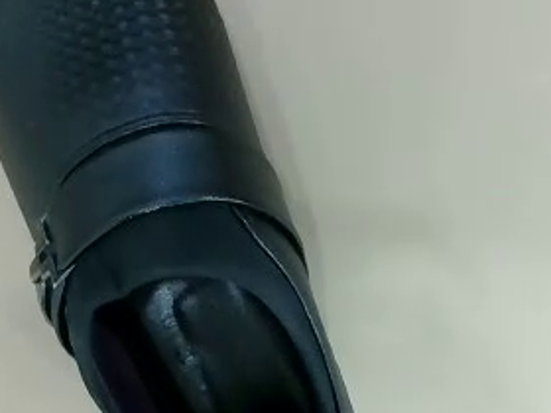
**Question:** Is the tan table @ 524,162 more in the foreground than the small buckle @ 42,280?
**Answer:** no

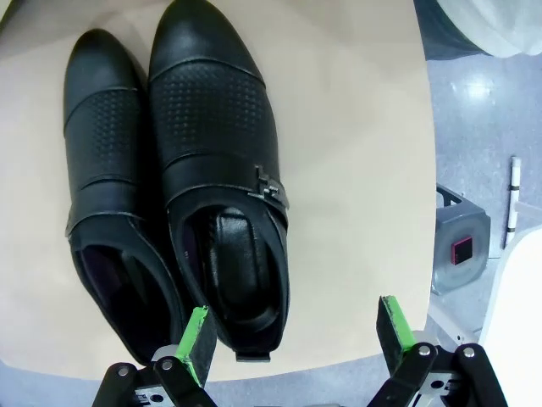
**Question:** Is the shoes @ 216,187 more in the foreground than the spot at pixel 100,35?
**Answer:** yes

